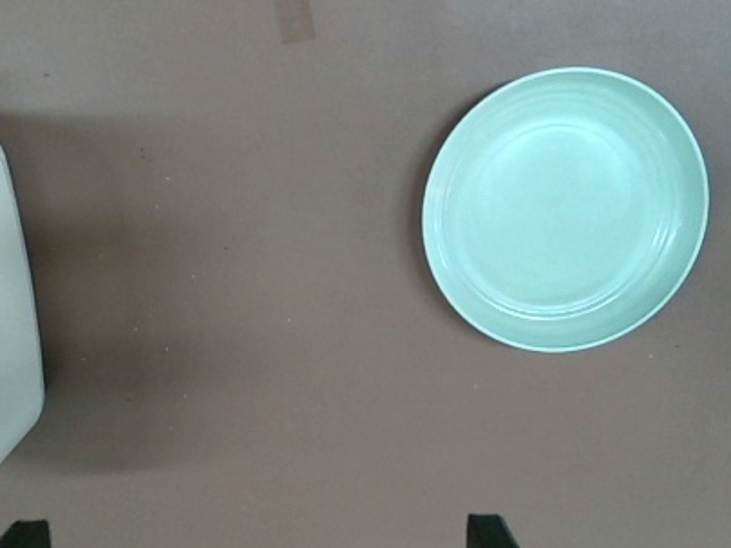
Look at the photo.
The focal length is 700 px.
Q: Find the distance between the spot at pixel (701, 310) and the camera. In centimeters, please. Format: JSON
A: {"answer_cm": 54.5}
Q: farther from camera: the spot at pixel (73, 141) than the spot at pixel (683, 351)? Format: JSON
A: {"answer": false}
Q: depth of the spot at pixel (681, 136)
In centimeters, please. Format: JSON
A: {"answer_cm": 49.4}
